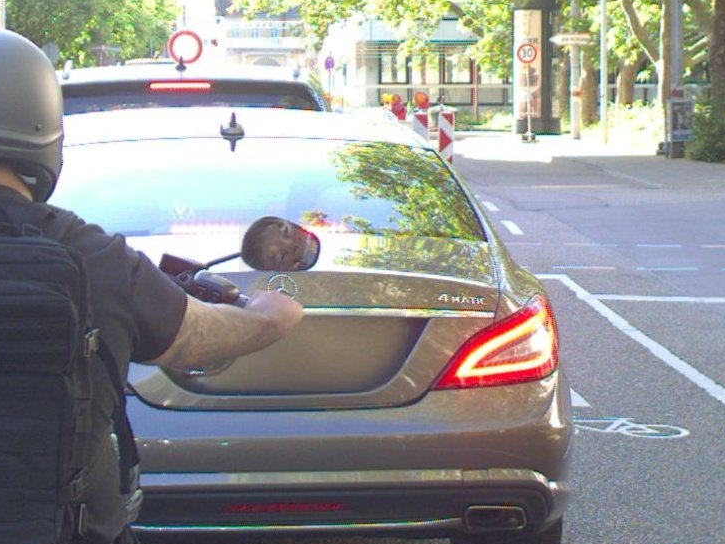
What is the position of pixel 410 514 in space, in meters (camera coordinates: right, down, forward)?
(0.13, 0.64, 9.12)

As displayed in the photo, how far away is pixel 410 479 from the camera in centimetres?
907

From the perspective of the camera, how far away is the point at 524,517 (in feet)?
30.2

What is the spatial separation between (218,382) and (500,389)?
3959mm

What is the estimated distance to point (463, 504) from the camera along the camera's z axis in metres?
9.19

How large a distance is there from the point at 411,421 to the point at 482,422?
189 mm

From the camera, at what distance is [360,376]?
9199 mm

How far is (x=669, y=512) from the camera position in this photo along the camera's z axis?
12.4 metres

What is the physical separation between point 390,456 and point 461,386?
1.00 ft

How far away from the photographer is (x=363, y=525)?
9.09 metres

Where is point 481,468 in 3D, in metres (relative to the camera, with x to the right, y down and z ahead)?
(0.32, 0.52, 9.17)

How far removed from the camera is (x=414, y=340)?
9.24 m

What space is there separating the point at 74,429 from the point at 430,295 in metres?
4.39

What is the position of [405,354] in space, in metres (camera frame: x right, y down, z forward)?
(0.11, 0.22, 9.13)

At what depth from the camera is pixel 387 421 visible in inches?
361

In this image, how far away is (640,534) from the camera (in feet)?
38.6
